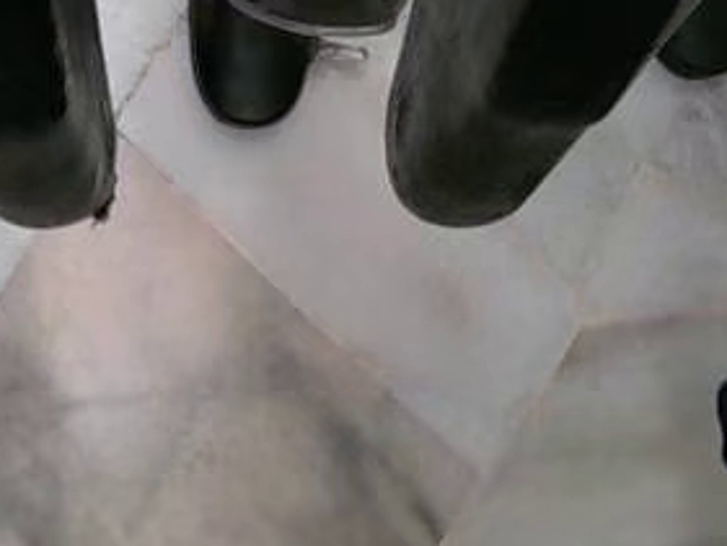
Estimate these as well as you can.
At what distance from the camera does the surface at <702, 122> appear?
1: 30.4 centimetres
2: 14.0 centimetres
3: 65.9 centimetres
Answer: 3: 65.9 centimetres
Measure the surface at <705, 120> to the surface at <702, 122>, straight line.
Answer: 0.2 centimetres.
What depth does the camera see the surface at <705, 120> at?
1: 116.9 centimetres
2: 65.9 centimetres
3: 37.2 centimetres
Answer: 2: 65.9 centimetres
Straight-line distance, the surface at <272, 174> to the surface at <547, 469>?
1: 86.9 centimetres
2: 57.0 centimetres
3: 24.6 centimetres
4: 37.4 centimetres
Answer: 3: 24.6 centimetres
